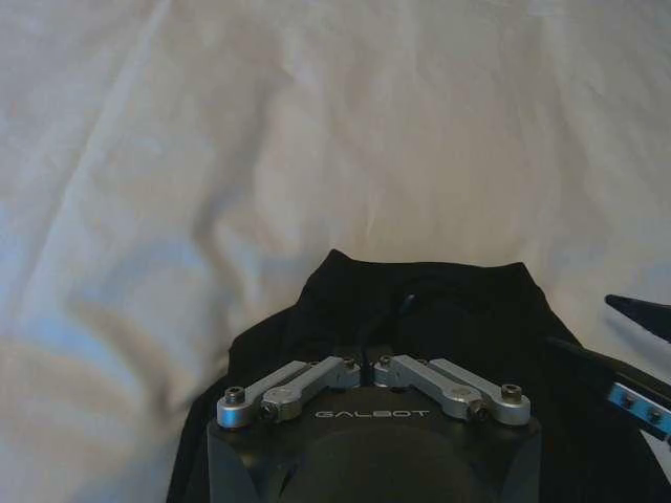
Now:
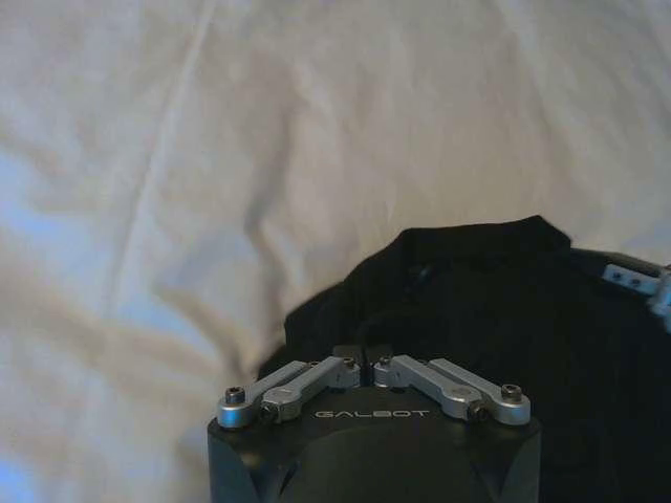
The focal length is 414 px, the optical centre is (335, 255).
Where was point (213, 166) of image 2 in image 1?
[165, 150]
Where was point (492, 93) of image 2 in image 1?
[506, 84]
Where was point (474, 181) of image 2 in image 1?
[474, 189]
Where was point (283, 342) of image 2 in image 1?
[225, 372]
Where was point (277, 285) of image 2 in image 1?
[225, 303]
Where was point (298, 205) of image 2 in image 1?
[263, 205]
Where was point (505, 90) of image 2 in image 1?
[522, 82]
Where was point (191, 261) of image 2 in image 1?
[121, 269]
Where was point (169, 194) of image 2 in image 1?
[105, 183]
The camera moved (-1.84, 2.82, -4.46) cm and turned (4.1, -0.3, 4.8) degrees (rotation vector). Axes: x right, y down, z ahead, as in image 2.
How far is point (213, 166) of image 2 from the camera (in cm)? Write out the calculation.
Match in image 1: (165, 150)
Lens distortion: small
With the camera's turn undone = (165, 150) rotated by (-4.1, 0.3, -4.8) degrees = (163, 195)
Shift in x = 163 - 213 = -50 px
Pixels from centre = 163 - 335 = -172 px
Depth = (focal length * move right - pixels from centre * move ahead) / shift = (414 * (-1.84) - (-172) * (-4.46)) / (-50) = (-761.76 - 767.12) / (-50) = -1528.88 / (-50) = 30.6 cm
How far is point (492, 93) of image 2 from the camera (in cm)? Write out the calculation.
Match in image 1: (506, 84)
Lens distortion: small
With the camera's turn undone = (506, 84) rotated by (-4.1, 0.3, -4.8) degrees = (490, 104)
Shift in y = 104 - 93 = 11 px
Pixels from centre = 104 - 255 = -151 px
Depth = (focal length * move down - pixels from centre * move ahead) / shift = (414 * 2.82 - (-151) * (-4.46)) / 11 = (1167.48 - 673.46) / 11 = 494.02 / 11 = 44.9 cm
